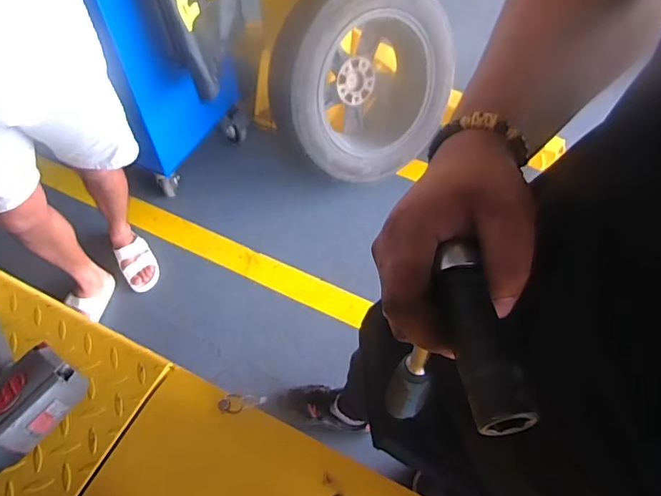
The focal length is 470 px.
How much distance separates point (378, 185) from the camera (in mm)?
1780

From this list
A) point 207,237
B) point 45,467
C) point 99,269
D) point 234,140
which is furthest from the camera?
point 234,140

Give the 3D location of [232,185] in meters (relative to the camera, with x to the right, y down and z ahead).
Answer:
(-0.366, -0.230, 1.773)

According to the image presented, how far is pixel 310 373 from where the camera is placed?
57.49 inches

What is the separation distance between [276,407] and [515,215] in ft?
3.499

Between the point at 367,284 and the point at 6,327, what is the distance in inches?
44.08

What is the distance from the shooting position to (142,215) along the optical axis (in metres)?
1.689

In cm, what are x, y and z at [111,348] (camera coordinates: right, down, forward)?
(-26.7, 12.3, 55.7)

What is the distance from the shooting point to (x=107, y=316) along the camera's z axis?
142.4 centimetres

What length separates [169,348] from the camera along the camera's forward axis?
4.608 feet

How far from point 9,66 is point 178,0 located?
476 millimetres

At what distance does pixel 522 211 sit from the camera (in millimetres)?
240

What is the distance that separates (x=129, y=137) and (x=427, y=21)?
96.5cm

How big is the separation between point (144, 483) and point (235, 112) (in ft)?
4.852

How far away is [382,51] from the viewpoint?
1870 millimetres

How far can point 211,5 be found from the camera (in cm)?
131.1

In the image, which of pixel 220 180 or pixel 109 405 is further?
pixel 220 180

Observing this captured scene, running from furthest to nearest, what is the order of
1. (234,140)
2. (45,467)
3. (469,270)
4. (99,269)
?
1. (234,140)
2. (99,269)
3. (45,467)
4. (469,270)

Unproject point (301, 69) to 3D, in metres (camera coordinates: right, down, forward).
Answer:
(-0.084, -0.498, 1.385)

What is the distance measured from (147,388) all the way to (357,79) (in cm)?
137.9

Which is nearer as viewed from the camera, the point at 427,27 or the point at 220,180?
the point at 427,27

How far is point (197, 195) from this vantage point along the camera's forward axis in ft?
5.688

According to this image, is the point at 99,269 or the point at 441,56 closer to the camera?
the point at 99,269
